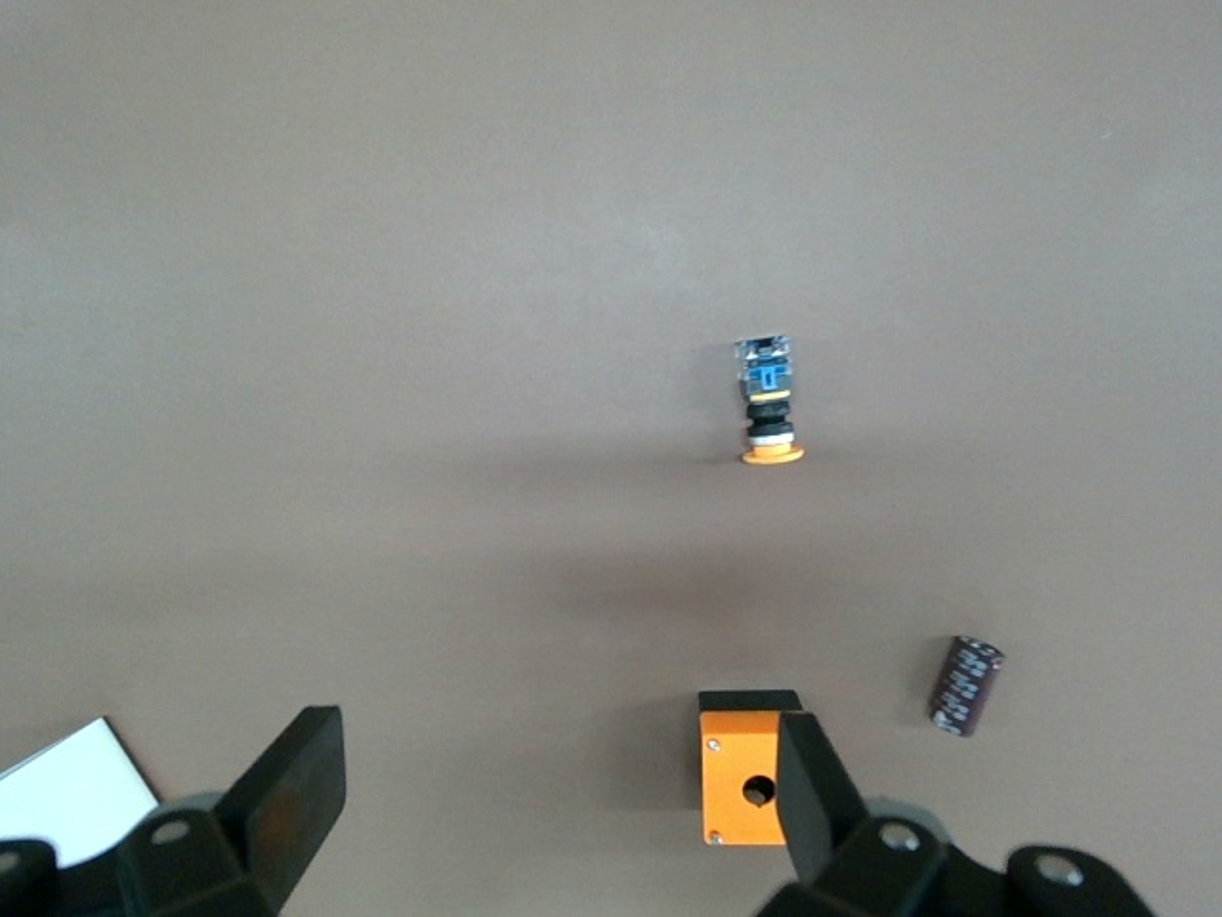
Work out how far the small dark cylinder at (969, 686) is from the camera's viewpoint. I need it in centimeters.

49.0 cm.

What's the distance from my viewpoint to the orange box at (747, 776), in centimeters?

47.2 cm.

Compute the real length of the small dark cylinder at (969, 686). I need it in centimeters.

6.6 cm.

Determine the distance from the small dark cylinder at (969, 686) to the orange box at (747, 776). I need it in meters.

0.161 m.

